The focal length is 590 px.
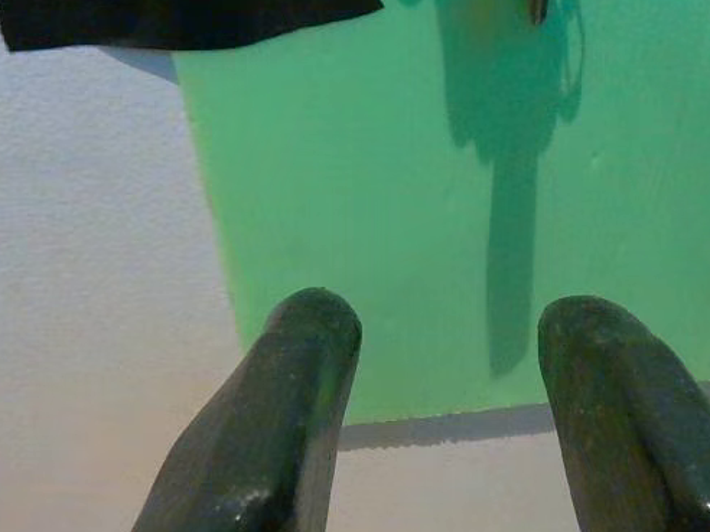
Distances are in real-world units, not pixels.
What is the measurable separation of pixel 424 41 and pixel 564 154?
0.059 m

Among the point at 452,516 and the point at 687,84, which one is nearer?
the point at 687,84

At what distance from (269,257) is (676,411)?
15.3 cm

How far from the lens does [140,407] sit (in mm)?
240

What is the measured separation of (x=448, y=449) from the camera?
263mm

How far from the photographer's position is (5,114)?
0.176 m

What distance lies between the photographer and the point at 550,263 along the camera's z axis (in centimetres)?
20.5

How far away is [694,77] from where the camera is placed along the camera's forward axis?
0.174m

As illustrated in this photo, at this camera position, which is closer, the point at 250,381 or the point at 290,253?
the point at 250,381

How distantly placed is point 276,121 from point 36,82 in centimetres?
6.7

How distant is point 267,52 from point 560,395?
4.86 inches

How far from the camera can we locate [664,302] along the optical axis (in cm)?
21.9

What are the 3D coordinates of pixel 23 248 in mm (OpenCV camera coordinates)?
(-108, -6, 200)

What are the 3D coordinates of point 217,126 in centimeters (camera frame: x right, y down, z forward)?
(-4.0, -4.1, 17.6)

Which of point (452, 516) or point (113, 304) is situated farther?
point (452, 516)

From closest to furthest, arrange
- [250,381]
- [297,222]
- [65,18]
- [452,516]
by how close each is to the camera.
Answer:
[250,381], [65,18], [297,222], [452,516]

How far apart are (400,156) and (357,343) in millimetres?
95

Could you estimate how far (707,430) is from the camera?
0.060m

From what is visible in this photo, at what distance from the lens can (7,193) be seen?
189mm

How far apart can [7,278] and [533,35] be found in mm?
187

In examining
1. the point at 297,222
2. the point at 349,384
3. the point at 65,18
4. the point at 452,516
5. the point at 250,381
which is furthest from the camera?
the point at 452,516

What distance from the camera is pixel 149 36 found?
0.538 ft

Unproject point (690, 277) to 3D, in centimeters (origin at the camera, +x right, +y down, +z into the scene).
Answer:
(12.9, 0.4, 21.3)
